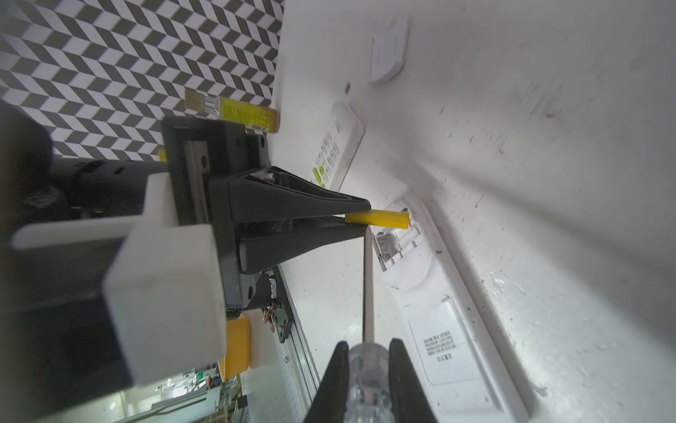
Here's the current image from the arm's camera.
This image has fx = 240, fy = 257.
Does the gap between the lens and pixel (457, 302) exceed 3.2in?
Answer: Yes
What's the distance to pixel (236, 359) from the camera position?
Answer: The depth is 26.1in.
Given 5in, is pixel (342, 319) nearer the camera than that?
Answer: No
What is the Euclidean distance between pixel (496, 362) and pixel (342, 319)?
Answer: Somewhere around 6.6in.
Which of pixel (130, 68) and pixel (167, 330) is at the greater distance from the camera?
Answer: Pixel (130, 68), it's more distant.
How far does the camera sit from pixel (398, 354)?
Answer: Depth: 3.1in.
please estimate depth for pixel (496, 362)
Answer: Close to 5.2in.
